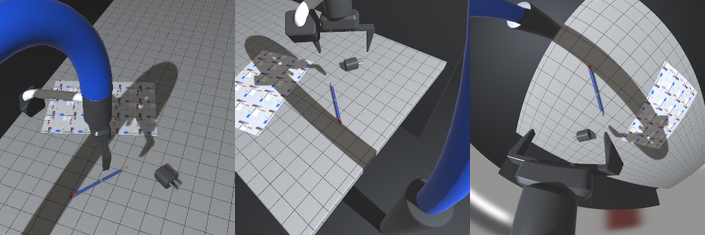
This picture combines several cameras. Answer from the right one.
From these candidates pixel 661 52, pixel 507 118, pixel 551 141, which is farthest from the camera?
pixel 507 118

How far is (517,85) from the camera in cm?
105.3

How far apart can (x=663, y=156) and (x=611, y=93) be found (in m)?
0.451

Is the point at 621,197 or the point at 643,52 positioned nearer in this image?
the point at 643,52

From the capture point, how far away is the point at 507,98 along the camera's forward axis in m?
1.151

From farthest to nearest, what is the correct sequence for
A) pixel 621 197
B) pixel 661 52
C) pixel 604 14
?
pixel 621 197, pixel 661 52, pixel 604 14

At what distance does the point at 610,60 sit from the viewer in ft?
0.728

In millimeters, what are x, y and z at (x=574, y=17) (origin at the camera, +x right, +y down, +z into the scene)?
(-33, -237, 167)

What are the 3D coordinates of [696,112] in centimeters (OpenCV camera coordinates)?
(45.6, -2.2, 26.7)

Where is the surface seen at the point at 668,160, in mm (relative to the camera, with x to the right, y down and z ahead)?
(460, 243, 432)

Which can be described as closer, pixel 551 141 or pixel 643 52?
pixel 643 52

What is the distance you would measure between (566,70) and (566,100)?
84mm

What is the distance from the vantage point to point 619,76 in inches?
9.53

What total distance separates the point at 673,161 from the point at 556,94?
2.348 ft

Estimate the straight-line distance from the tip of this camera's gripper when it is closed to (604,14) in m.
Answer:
0.271

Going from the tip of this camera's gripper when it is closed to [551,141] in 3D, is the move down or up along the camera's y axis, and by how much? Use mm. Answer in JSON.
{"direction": "down", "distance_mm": 70}

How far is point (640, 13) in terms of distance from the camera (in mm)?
142

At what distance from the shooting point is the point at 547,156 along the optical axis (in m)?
0.581

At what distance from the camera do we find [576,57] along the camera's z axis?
0.223m

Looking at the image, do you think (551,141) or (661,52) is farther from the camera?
(551,141)

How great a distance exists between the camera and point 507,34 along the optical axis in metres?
0.687

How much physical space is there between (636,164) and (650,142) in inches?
6.18

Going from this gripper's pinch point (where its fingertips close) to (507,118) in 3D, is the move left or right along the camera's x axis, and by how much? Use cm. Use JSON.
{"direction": "left", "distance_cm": 126.1}

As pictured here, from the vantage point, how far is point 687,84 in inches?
8.63

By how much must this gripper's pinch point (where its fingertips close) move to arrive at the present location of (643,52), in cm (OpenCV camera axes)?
(16.8, -18.3, 7.3)

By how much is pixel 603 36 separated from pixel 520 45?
1162mm

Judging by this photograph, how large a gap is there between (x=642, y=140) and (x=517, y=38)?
1445mm
